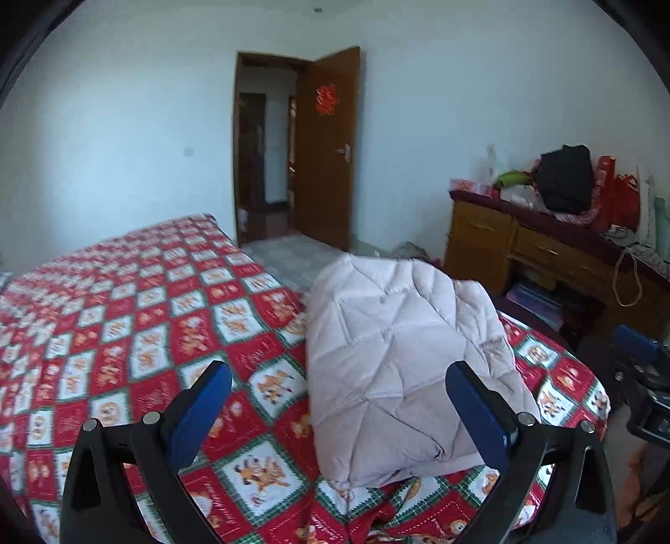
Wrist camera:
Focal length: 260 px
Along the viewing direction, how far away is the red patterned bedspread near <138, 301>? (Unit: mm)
Approx. 493 mm.
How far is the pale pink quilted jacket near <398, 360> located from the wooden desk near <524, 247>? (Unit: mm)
Approx. 929 mm.
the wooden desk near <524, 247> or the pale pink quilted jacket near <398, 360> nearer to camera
The pale pink quilted jacket.
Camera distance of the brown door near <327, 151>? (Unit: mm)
Approx. 2149 mm.
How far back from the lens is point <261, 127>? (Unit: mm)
Approx. 3304 mm.
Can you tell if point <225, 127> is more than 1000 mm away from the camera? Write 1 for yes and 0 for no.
1
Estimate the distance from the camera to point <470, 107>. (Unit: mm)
Approx. 1147 mm.
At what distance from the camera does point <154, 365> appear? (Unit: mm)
Approx. 337 mm.
